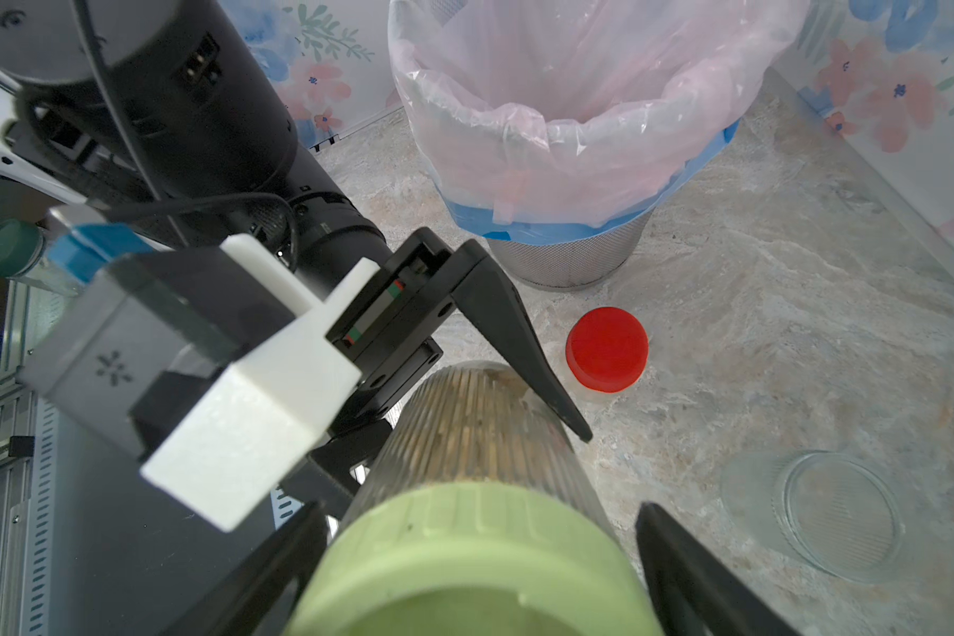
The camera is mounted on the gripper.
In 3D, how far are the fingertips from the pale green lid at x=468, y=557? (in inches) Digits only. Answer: 1.5
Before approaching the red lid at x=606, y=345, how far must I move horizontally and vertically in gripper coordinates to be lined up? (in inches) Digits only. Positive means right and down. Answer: 4.1, 2.9
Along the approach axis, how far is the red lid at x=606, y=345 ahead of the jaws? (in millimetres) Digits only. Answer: 212
